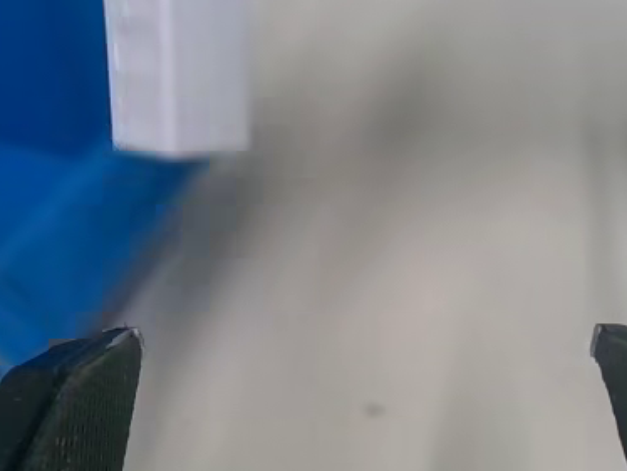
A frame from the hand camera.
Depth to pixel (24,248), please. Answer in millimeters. Maybe 156 millimeters.
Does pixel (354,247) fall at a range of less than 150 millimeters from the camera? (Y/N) N
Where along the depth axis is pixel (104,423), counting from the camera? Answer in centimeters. I'd estimate 8.3 centimeters.
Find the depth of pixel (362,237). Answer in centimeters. Roughly 25.8 centimeters from the viewpoint.
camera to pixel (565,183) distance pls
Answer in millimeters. 294 millimeters from the camera.
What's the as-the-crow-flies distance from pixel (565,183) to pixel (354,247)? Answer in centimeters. Around 10.8 centimeters, point to point.
